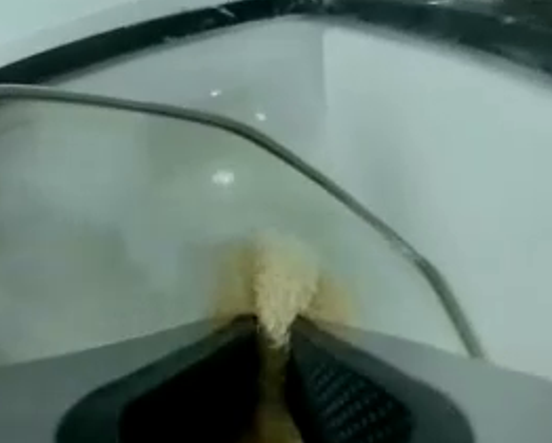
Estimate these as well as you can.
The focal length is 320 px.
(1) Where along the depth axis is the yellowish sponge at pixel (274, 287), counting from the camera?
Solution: approx. 11.7 cm
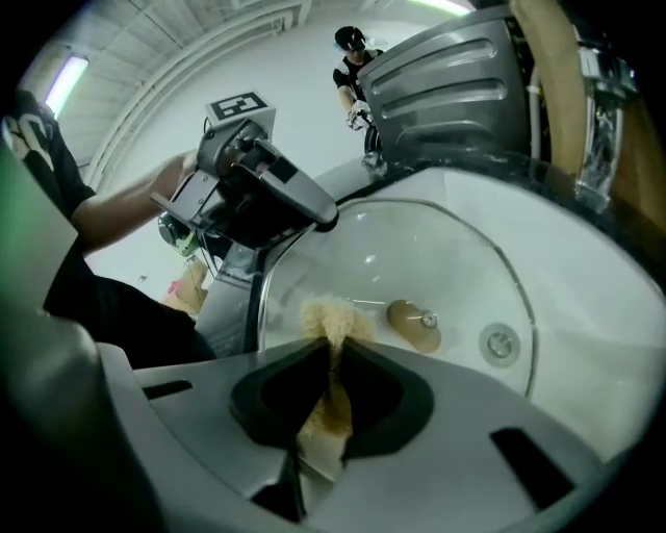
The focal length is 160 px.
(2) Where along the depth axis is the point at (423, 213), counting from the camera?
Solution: approx. 22.9 cm
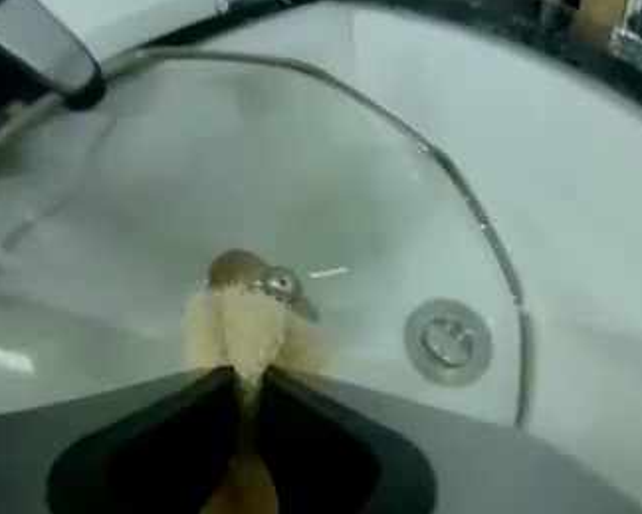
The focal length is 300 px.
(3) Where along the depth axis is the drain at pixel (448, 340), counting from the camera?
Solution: approx. 20.3 cm
